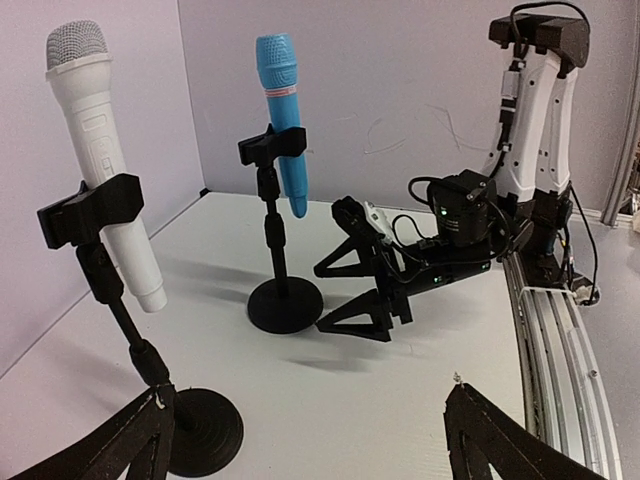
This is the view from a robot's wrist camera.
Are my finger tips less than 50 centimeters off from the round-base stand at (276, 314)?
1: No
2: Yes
2
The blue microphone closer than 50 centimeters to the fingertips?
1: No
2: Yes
2
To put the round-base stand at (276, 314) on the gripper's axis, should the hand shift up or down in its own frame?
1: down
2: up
1
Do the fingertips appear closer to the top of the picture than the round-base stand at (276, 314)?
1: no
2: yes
1
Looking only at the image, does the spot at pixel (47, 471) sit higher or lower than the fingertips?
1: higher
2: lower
2
